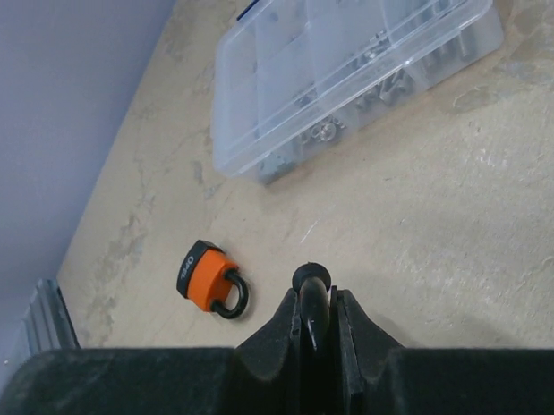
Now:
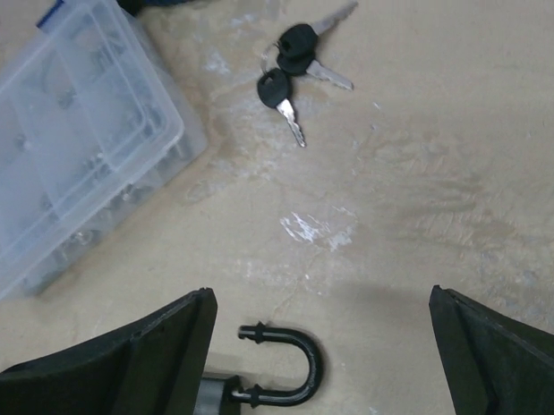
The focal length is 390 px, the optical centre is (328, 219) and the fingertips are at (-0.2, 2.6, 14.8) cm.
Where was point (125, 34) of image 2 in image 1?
out of view
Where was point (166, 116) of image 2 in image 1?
out of view
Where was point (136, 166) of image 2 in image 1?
[419, 45]
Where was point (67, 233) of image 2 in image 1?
[321, 115]
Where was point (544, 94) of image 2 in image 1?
out of view
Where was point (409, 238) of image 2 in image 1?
out of view
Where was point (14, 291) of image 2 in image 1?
[253, 170]
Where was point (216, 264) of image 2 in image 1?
[472, 186]
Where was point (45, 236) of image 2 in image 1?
[300, 113]
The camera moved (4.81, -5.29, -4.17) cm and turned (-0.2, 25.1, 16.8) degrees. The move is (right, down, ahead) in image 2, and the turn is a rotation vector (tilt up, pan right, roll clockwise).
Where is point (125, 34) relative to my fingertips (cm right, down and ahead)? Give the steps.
In image 1: out of view, so can't triangulate
Depth by eye ~ 24.0 cm
Right of the camera ~ -12.6 cm
Down from the camera ~ -11.6 cm
From the fingertips = (right, down, depth) - fingertips = (-12.6, -11.6, 24.0) - (-0.2, 2.6, 14.8) = (-12.4, -14.2, 9.2) cm
Between the fingers? no
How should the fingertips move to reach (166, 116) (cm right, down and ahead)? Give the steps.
In image 1: out of view, so can't triangulate
Depth by eye ~ 22.2 cm
Right of the camera = (x - centre x) * depth / focal length = (166 - 328) * 22.2 / 390 = -9.2 cm
Down from the camera = (y - centre y) * depth / focal length = (116 - 219) * 22.2 / 390 = -5.9 cm
From the fingertips = (right, down, depth) - fingertips = (-9.2, -5.9, 22.2) - (-0.2, 2.6, 14.8) = (-9.0, -8.5, 7.4) cm
Between the fingers? no
